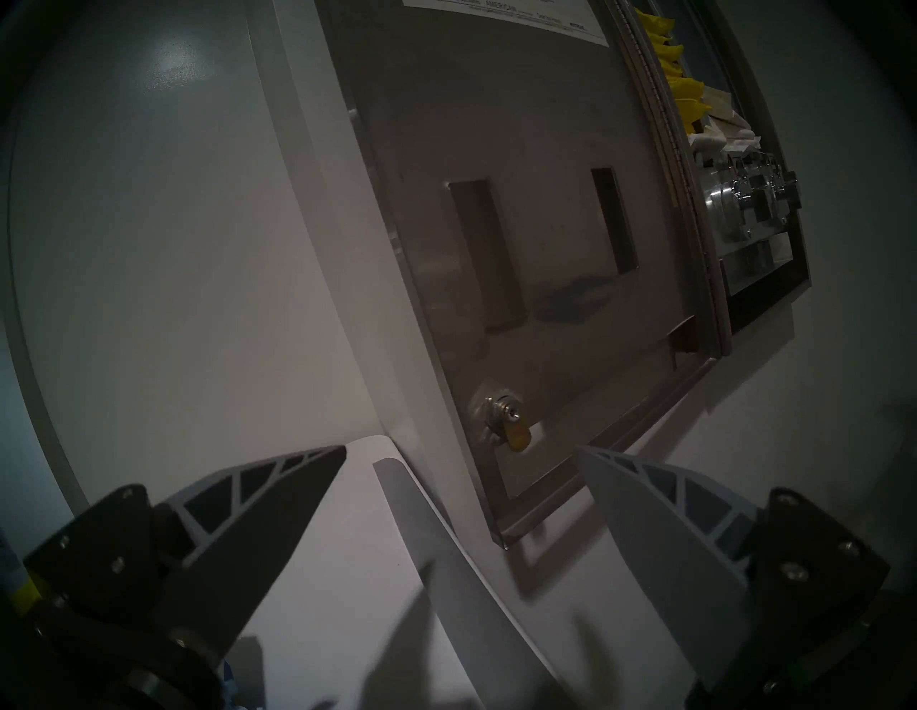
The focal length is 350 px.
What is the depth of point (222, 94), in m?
0.405
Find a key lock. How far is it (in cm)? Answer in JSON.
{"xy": [504, 410], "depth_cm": 19.1}
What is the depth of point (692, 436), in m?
0.389
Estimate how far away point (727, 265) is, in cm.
34.2
